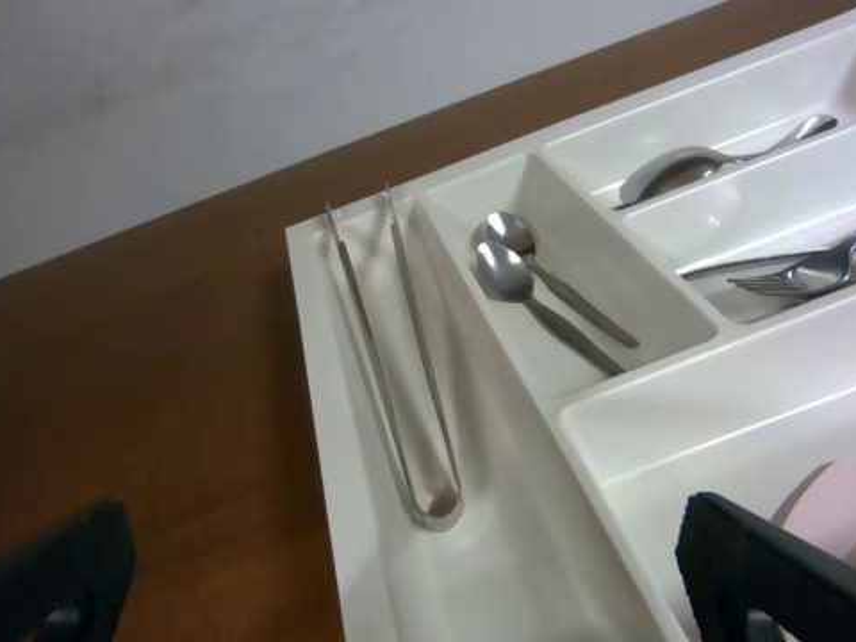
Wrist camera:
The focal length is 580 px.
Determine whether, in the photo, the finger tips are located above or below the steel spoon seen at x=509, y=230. Below
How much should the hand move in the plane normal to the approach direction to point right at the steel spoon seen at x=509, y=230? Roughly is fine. Right by 67 mm / down by 46 mm
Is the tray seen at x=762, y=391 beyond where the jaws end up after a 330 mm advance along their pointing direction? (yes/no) No
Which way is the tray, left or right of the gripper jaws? Right
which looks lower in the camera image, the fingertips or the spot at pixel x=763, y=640 The spot at pixel x=763, y=640
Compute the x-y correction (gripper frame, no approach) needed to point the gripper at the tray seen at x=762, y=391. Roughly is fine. Right by 150 mm / down by 62 mm
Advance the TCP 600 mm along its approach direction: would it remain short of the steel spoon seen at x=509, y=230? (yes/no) No
